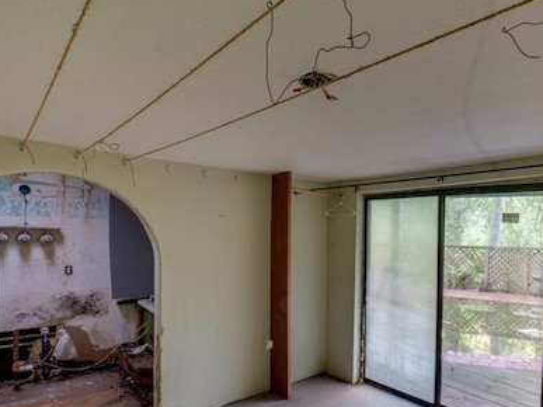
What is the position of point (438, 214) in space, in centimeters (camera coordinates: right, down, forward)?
(161, 10, 323)

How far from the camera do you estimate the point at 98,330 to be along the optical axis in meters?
5.65

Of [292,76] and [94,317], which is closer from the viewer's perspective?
[292,76]

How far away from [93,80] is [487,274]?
9.99 ft

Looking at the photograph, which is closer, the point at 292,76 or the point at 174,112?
the point at 292,76

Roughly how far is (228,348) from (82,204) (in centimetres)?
335

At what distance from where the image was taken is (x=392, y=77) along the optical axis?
1.33m

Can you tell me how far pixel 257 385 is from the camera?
377 centimetres

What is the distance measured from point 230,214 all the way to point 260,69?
248 centimetres

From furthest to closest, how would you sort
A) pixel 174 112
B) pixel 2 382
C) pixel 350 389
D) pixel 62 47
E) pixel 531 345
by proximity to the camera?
pixel 2 382
pixel 350 389
pixel 531 345
pixel 174 112
pixel 62 47

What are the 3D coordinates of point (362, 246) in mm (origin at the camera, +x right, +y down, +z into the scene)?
(1063, 495, 3965)

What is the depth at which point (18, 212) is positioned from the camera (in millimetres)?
5296

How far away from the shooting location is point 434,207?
10.8 ft

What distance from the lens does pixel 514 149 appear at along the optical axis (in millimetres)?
2314

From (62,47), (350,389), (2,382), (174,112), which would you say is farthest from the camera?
(2,382)

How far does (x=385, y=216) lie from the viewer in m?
3.82

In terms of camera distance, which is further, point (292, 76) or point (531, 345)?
point (531, 345)

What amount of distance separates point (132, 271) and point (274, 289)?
2970 millimetres

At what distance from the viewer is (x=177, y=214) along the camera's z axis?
3428mm

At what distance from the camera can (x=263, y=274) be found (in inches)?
153

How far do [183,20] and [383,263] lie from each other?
10.8ft

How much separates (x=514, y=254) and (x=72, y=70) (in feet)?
10.1

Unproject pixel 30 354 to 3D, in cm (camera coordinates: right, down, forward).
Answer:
(-313, 204, 531)
